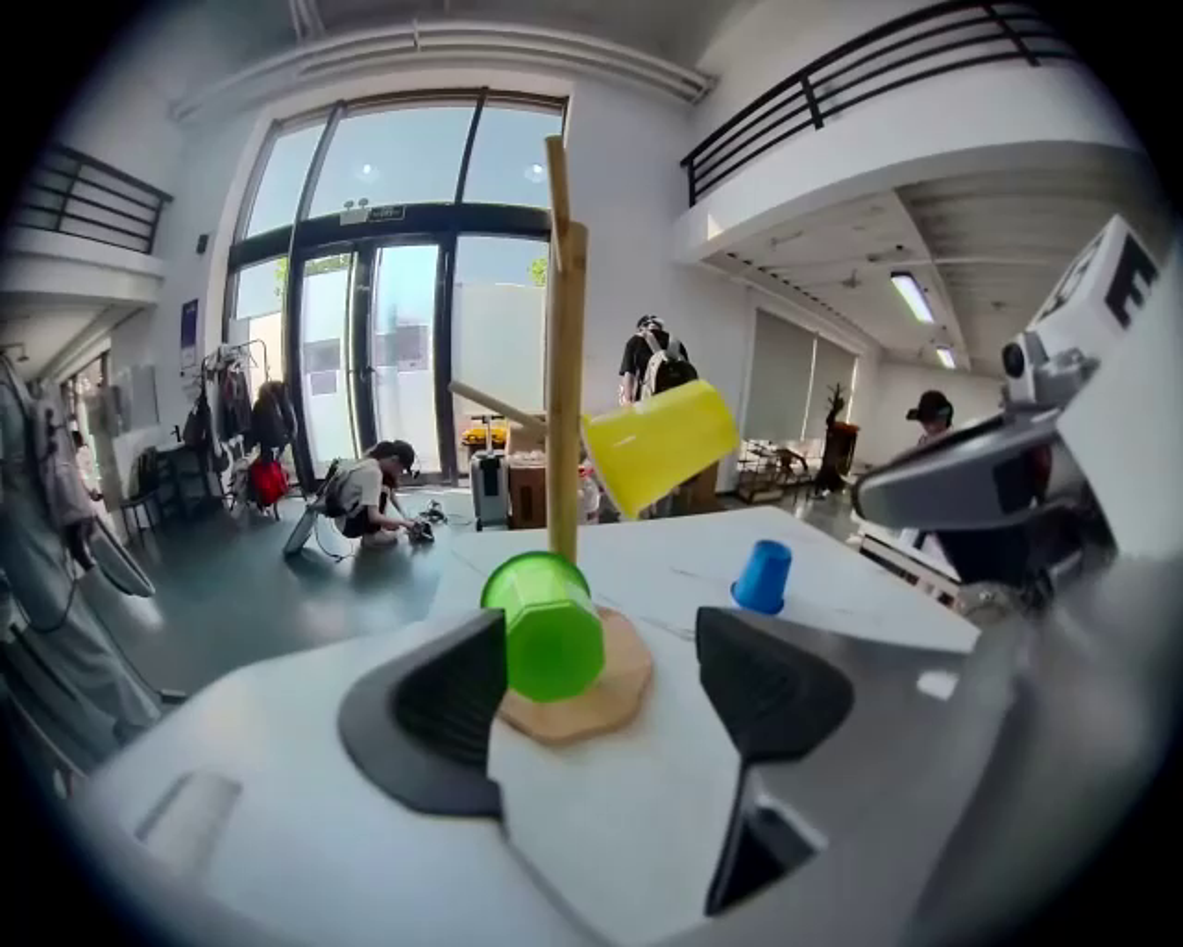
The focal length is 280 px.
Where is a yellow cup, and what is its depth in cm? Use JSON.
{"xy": [651, 444], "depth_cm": 14.8}
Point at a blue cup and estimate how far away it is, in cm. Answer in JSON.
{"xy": [758, 590], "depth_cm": 29.7}
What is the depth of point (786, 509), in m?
3.088
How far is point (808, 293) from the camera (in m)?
2.793
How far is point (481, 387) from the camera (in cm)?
241.2
